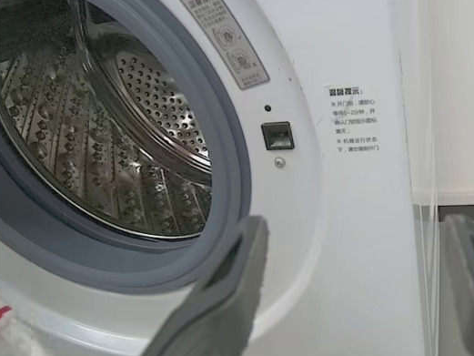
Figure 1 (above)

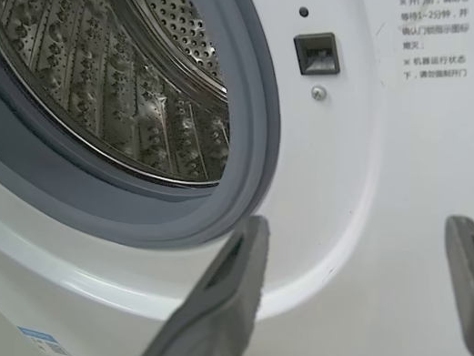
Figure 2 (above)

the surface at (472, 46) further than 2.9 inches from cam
yes
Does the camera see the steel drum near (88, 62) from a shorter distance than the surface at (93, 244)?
no
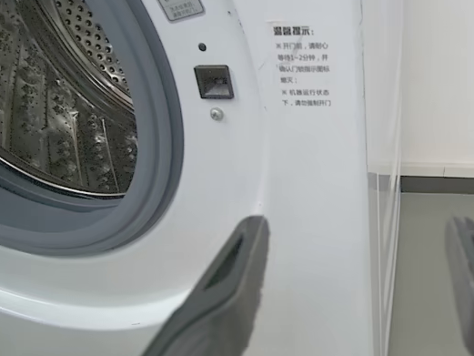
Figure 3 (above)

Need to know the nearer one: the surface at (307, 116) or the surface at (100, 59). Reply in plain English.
The surface at (307, 116) is closer to the camera.
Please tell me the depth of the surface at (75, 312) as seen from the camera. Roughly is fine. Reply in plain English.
20 inches.
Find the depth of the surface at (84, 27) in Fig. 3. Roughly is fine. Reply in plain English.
Roughly 31 inches from the viewpoint.
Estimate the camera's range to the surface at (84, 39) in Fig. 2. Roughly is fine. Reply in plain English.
I'd estimate 27 inches.
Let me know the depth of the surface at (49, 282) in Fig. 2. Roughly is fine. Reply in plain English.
I'd say 21 inches.
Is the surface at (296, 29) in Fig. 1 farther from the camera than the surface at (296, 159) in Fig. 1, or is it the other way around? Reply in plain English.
It would be the surface at (296, 159) in Fig. 1.
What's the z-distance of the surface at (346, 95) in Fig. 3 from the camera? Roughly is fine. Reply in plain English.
10 inches or so.
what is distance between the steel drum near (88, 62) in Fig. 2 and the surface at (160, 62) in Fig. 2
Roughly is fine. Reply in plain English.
roughly 5 inches
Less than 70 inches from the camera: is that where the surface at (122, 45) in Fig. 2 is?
yes
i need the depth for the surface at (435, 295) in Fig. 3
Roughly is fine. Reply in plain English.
About 27 inches from the camera.
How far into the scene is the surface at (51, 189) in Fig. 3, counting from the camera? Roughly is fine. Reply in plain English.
Around 22 inches.
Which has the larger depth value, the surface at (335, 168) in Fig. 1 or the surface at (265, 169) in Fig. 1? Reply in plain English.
That's the surface at (265, 169) in Fig. 1.
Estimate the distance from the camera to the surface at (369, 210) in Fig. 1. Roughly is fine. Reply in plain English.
Its depth is about 13 inches.
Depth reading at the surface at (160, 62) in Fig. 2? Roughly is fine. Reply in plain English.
I'd say 31 inches.
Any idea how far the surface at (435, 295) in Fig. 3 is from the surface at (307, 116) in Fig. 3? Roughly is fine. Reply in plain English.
22 inches or so.
